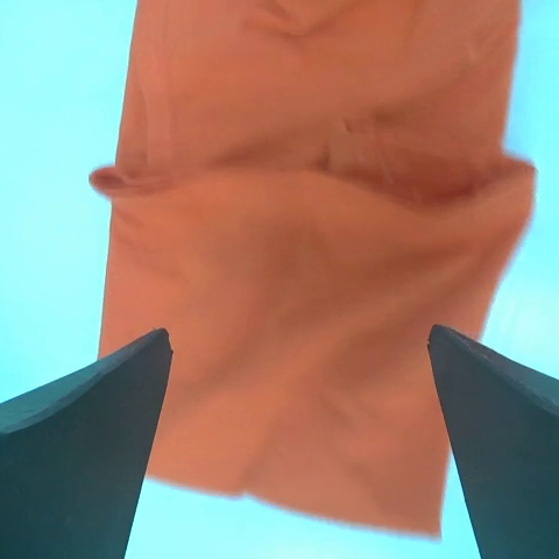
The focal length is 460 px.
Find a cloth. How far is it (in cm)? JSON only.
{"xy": [320, 198], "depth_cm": 23.6}
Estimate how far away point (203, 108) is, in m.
0.250
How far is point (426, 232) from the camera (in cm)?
22.3
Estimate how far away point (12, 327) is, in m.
0.299
